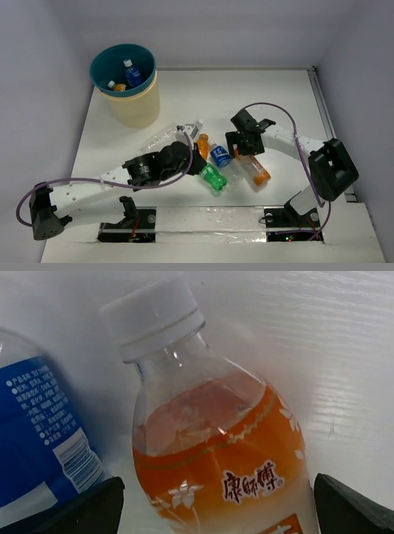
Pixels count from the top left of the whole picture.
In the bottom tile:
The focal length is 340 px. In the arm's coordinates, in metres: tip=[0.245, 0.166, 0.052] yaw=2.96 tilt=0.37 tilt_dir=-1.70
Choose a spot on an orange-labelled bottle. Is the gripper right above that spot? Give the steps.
Orange-labelled bottle: at (237, 489)
Where the gripper would land: (218, 482)
Gap right in the picture ~ 0.009 m
Gap up in the picture ~ 0.019 m (measured parallel to the ground, though from here the point appears below the landing spot)
Picture right, in the arm's axes = (cos(yaw), sin(yaw)) = (cos(2.96), sin(2.96)) = (-0.984, 0.181)
Picture up, in the arm's axes = (-sin(yaw), cos(yaw)) = (-0.181, -0.984)
Move = gap right * picture right + gap up * picture up = 0.009 * (-0.984, 0.181) + 0.019 * (-0.181, -0.984) = (-0.012, -0.017) m
Target = tip + move = (0.245, 0.166) + (-0.012, -0.017) = (0.233, 0.149) m
Length of the move = sqrt((-0.012)**2 + (-0.017)**2) = 0.021 m
Lined up (within 0.02 m)? 0.021 >= 0.02, so no
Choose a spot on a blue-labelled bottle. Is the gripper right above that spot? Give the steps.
Blue-labelled bottle: at (12, 446)
Where the gripper would land: (218, 482)
Gap right in the picture ~ -0.070 m
Gap up in the picture ~ 0.031 m
Picture right, in the arm's axes = (cos(yaw), sin(yaw)) = (cos(2.96), sin(2.96)) = (-0.984, 0.181)
Picture up, in the arm's axes = (-sin(yaw), cos(yaw)) = (-0.181, -0.984)
Move = gap right * picture right + gap up * picture up = -0.070 * (-0.984, 0.181) + 0.031 * (-0.181, -0.984) = (0.063, -0.043) m
Target = tip + move = (0.245, 0.166) + (0.063, -0.043) = (0.308, 0.123) m
Length of the move = sqrt(0.063**2 + (-0.043)**2) = 0.076 m
Lined up (within 0.02 m)? 0.076 >= 0.02, so no
